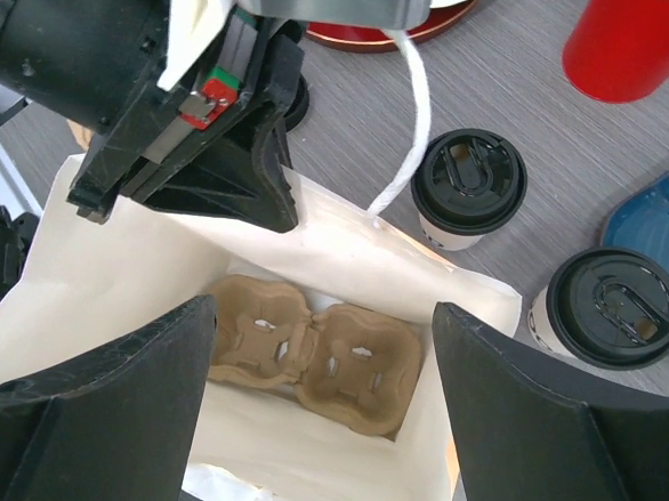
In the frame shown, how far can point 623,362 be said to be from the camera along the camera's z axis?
0.307 meters

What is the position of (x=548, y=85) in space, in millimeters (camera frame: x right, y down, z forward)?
(231, -179, 484)

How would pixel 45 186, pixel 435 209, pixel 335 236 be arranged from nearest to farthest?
1. pixel 335 236
2. pixel 435 209
3. pixel 45 186

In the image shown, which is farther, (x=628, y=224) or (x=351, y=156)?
(x=351, y=156)

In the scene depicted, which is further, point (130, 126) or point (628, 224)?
point (628, 224)

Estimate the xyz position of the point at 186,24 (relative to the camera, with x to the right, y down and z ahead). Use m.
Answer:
(-0.035, -0.054, 0.106)

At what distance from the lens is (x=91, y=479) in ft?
0.240

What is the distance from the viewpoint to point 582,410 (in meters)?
0.063

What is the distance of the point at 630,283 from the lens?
30.9 centimetres

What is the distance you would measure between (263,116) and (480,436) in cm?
10.8

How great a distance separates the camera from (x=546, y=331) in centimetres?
36.0

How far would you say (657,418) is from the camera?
4.9 cm

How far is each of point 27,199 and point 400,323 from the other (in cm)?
47.3

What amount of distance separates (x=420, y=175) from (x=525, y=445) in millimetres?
290

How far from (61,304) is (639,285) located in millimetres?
364

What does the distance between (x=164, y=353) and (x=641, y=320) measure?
1.049ft

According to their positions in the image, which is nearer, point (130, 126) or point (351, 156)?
point (130, 126)

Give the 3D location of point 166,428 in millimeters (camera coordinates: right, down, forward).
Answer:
(-40, 43, 106)

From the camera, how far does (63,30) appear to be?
11.8 centimetres

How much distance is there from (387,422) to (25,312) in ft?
0.859

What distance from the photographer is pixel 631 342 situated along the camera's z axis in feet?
0.983

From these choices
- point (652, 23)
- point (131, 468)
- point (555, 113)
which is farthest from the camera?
point (555, 113)

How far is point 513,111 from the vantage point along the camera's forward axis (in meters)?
0.482
